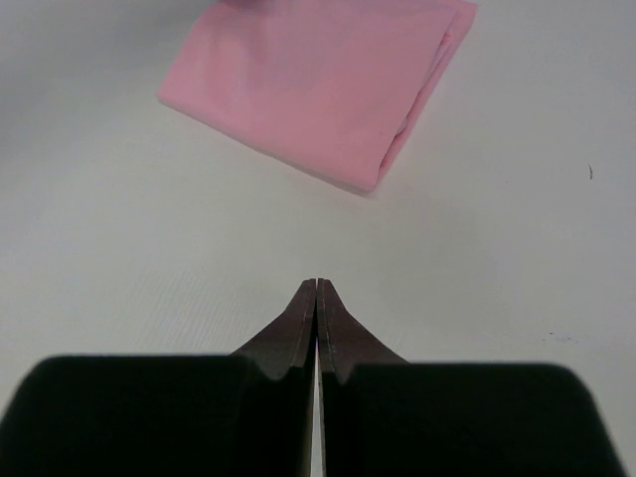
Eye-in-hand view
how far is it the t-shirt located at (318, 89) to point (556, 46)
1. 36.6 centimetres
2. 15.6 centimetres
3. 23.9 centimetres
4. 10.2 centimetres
3. 23.9 centimetres
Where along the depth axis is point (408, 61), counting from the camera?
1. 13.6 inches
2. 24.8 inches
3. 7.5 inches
1. 13.6 inches
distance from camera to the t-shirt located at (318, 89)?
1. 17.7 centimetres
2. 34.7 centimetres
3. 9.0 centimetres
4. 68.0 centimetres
2. 34.7 centimetres
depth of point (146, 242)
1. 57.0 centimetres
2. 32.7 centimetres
2. 32.7 centimetres
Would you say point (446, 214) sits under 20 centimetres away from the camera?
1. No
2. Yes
1. No
